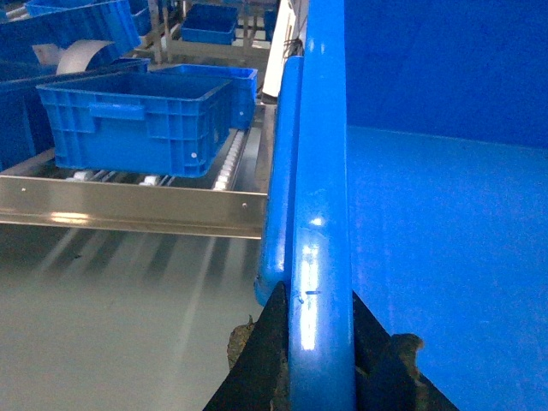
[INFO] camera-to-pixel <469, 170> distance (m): 0.30
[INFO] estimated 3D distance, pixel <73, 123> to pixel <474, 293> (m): 0.76
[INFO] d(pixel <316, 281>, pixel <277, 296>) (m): 0.01
